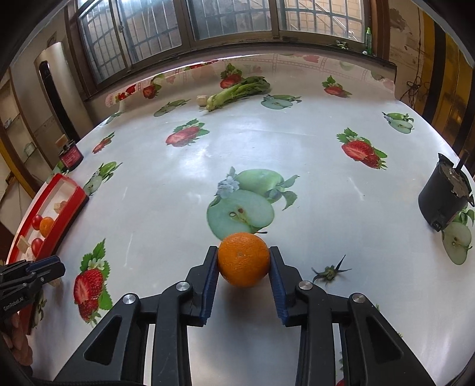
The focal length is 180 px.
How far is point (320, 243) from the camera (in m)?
0.135
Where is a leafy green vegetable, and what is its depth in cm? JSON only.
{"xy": [253, 85], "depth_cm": 32.9}
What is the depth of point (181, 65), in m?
0.963
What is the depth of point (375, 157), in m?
0.190
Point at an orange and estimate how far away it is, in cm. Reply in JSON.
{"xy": [243, 254], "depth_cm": 10.0}
